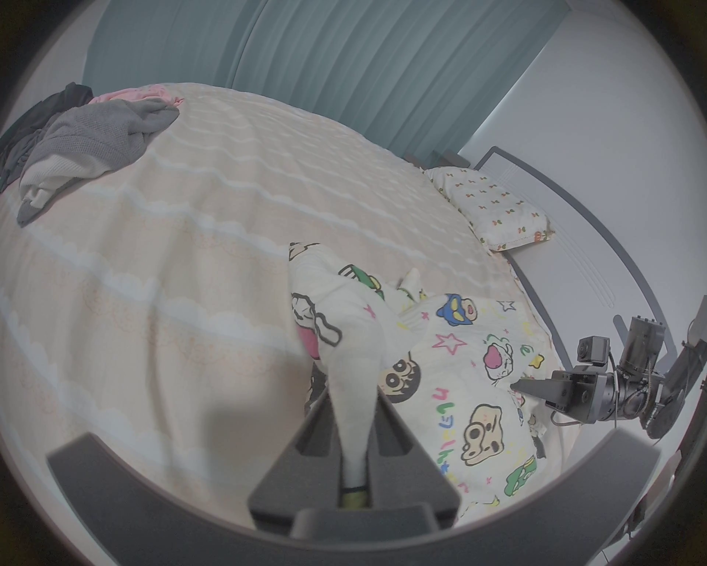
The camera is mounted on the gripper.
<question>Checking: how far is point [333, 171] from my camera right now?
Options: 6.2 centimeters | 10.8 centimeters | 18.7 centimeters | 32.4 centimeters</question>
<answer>32.4 centimeters</answer>
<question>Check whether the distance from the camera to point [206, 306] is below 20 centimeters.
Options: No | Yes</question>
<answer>Yes</answer>
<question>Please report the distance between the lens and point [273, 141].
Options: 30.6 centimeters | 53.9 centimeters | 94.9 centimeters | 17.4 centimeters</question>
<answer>30.6 centimeters</answer>
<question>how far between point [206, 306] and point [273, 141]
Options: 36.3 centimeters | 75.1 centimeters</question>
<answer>36.3 centimeters</answer>
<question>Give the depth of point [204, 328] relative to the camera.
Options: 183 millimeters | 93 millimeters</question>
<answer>93 millimeters</answer>
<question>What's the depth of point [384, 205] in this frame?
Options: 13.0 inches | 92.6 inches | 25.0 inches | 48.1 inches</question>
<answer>13.0 inches</answer>
